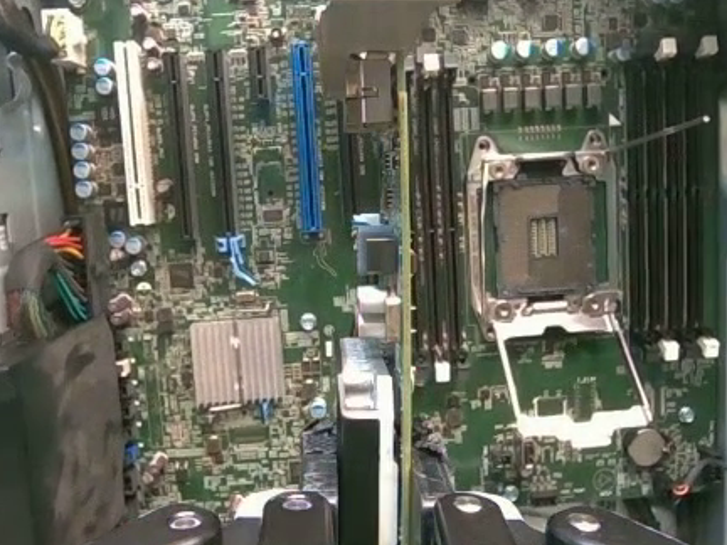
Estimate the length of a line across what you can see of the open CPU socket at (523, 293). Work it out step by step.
Real span ≈ 7.7 cm
Edges: (471, 301), (620, 281)
Span in pixels = √((620 − 471)² + (301 − 281)²) = 150 px
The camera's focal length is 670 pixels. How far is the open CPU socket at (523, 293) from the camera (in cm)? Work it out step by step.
Distance = focal length × real span ÷ span in pixels = 670 × 7.7 ÷ 150 = 34.4 cm
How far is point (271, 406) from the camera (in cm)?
33.8
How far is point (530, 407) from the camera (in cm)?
34.4
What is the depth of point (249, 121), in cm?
32.5
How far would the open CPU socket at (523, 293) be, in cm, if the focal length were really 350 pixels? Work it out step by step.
Distance = focal length × real span ÷ span in pixels = 350 × 7.7 ÷ 150 = 18.0 cm
